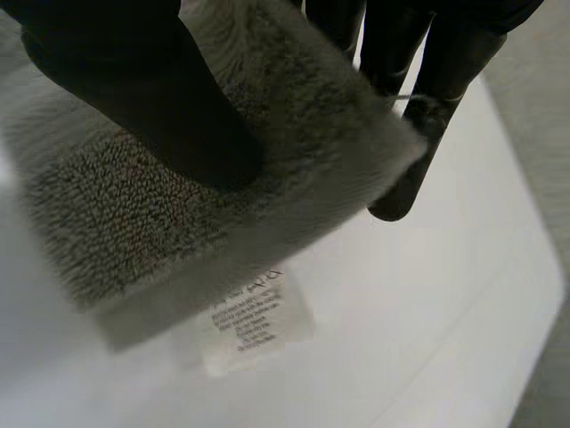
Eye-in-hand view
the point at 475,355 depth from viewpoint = 352 millimetres
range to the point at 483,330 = 371 millimetres
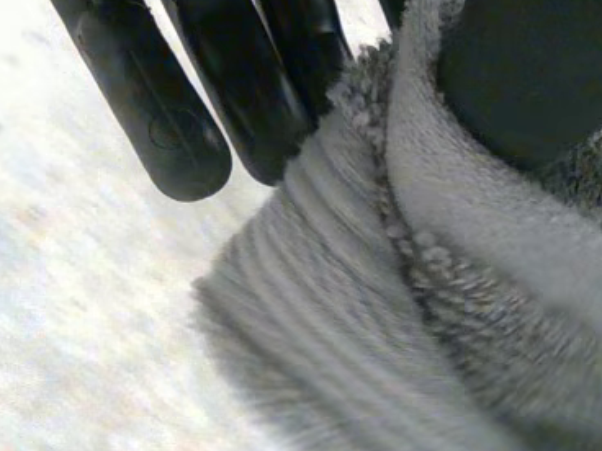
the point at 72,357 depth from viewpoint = 573 millimetres
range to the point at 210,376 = 609 millimetres
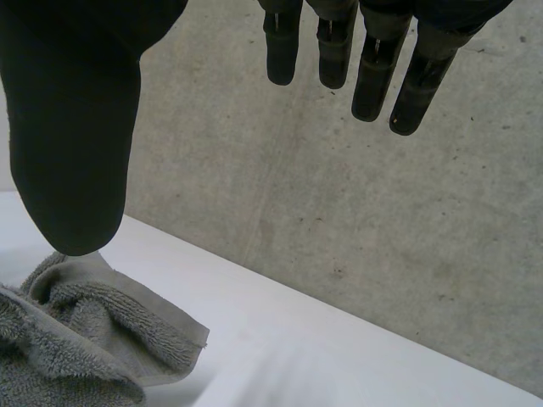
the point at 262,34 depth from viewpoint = 724 millimetres
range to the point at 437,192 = 637 millimetres
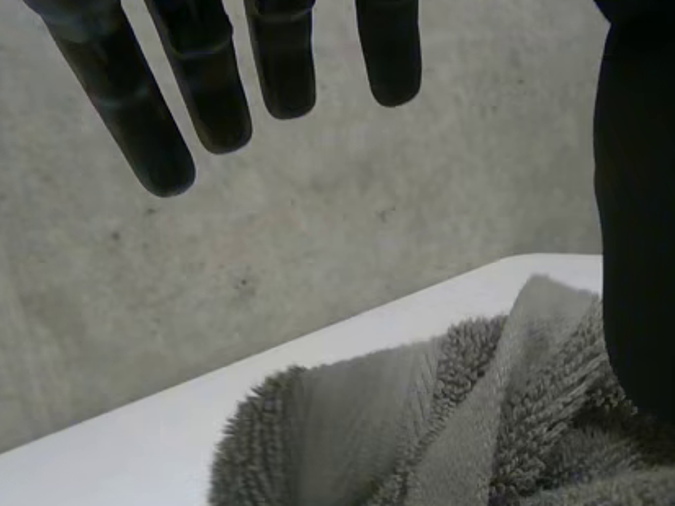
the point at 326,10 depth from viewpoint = 725 millimetres
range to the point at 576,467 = 147 millimetres
